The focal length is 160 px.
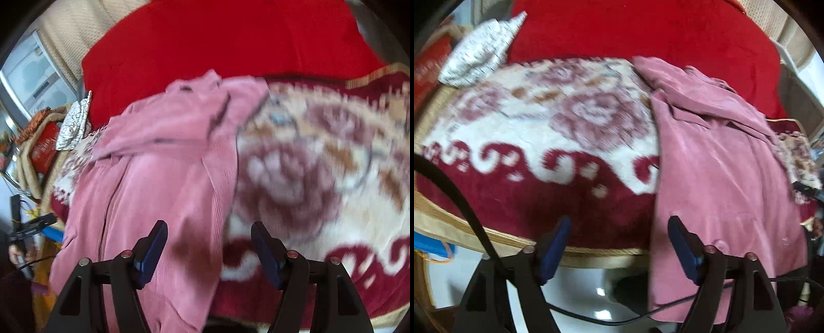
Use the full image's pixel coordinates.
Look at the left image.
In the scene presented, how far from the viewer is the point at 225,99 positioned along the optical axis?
235 millimetres

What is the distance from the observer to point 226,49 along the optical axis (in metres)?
0.357

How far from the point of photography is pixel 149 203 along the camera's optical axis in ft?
0.636

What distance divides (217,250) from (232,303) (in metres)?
0.059

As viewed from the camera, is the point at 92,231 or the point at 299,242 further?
the point at 92,231

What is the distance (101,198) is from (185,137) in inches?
7.58

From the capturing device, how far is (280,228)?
5.64 inches

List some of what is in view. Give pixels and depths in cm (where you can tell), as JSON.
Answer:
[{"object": "red box", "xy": [44, 149]}, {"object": "floral blanket", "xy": [320, 167], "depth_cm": 16.1}, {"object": "white patterned cloth", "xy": [74, 123]}, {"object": "pink corduroy jacket", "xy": [154, 179], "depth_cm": 21.1}, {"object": "red blanket", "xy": [230, 44]}]

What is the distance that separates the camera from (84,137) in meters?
0.609

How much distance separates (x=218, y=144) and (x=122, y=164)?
18.5cm

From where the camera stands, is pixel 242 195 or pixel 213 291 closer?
pixel 213 291

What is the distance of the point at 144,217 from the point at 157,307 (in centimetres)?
11.3

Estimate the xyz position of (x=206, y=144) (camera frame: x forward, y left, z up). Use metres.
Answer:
(0.216, 0.002, 0.050)

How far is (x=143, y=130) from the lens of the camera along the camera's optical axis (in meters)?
0.261

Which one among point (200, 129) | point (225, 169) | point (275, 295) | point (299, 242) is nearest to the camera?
point (275, 295)

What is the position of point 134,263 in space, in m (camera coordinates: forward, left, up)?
(0.069, 0.039, -0.044)

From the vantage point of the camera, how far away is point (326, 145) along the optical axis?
0.174m

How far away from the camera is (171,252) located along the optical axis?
154mm
